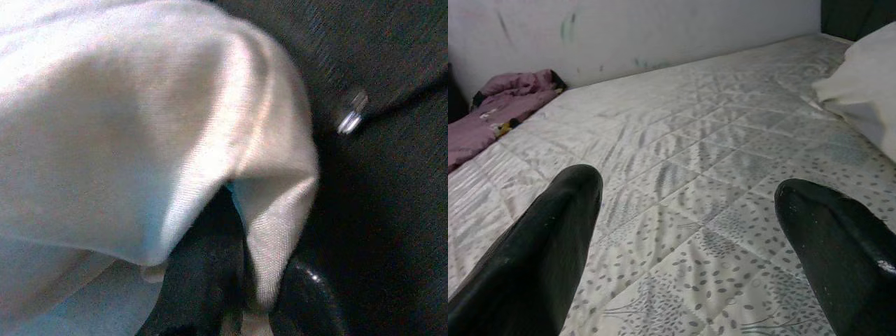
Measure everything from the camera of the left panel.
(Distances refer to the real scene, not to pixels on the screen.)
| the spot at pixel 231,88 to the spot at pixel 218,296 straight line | 4.2 centimetres |
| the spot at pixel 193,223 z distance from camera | 6.2 centimetres |
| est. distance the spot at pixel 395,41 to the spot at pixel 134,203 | 7.2 centimetres |
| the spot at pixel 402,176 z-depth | 7.9 centimetres |
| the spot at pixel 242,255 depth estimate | 6.4 centimetres |
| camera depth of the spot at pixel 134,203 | 6.0 centimetres |
